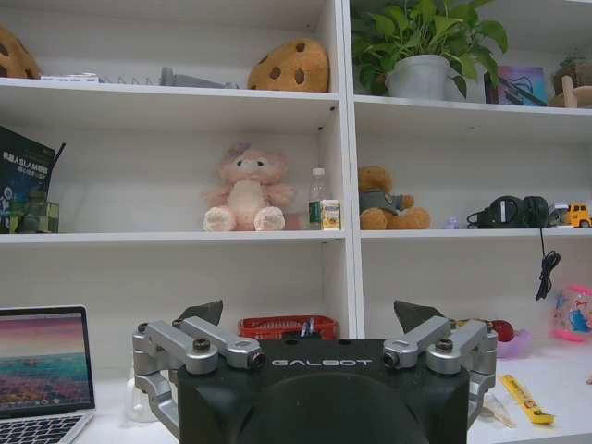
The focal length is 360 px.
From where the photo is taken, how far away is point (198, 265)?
1.039 m

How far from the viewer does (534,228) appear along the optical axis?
98.5 centimetres

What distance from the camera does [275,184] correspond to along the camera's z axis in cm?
100.3

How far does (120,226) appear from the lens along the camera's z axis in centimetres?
101.5

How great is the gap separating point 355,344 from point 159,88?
85.0cm

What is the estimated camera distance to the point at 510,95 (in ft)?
3.518

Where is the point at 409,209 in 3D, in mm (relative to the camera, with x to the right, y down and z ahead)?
(341, -45, 1049)

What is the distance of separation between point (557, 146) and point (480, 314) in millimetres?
671

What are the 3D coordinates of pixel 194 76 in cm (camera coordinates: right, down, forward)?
(-29.2, -44.9, 108.8)

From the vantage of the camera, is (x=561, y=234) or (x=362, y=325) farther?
(x=561, y=234)

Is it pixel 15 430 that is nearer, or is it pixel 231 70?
pixel 15 430

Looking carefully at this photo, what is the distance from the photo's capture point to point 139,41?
1.072 m

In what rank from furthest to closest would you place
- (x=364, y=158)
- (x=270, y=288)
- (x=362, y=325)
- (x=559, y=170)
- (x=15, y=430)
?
(x=559, y=170)
(x=364, y=158)
(x=270, y=288)
(x=362, y=325)
(x=15, y=430)

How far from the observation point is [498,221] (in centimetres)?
100.9

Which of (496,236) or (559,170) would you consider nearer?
(496,236)

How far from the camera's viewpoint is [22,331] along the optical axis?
605mm

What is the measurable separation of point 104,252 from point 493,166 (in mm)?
1257

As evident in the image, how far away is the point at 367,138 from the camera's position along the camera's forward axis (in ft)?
3.796

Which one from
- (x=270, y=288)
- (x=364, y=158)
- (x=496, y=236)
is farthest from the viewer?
(x=364, y=158)

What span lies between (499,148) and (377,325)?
0.739 m

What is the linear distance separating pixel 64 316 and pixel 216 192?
46.6 centimetres

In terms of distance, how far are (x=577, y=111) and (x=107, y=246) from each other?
1.375 meters

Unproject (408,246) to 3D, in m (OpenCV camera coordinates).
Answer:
(0.369, 0.067, 1.143)
